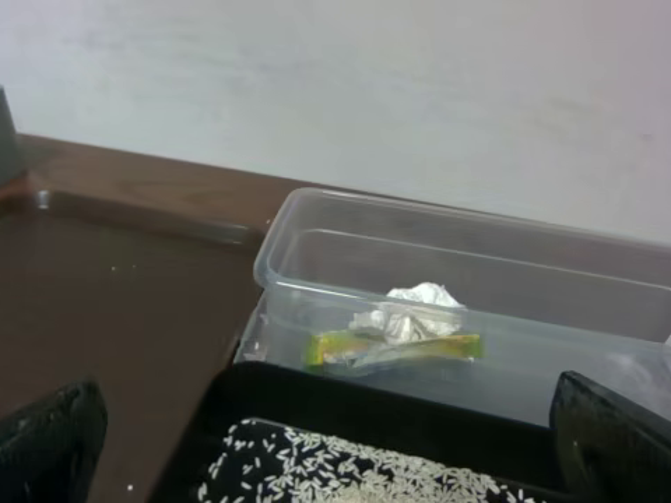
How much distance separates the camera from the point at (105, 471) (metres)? About 0.240 metres.
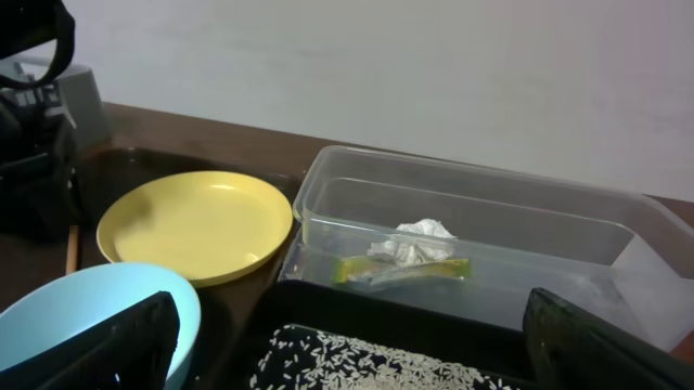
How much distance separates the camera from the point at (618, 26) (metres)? About 0.471 metres.
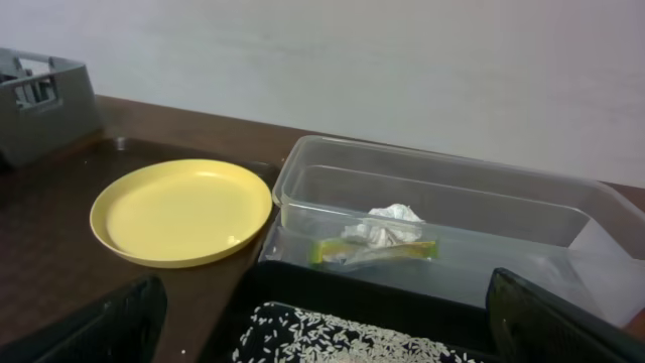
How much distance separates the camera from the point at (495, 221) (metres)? About 0.374 metres.
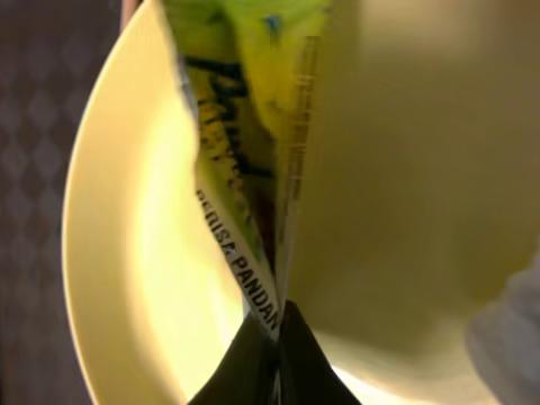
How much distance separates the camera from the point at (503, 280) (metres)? About 0.084 metres.
